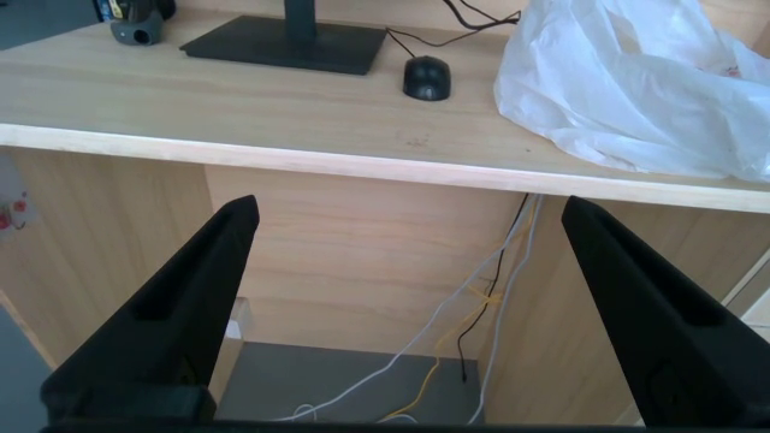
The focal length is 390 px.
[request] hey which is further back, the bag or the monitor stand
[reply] The monitor stand.
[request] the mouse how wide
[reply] Approximately 4.7 centimetres.
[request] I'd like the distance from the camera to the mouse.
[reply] Approximately 39.5 centimetres.
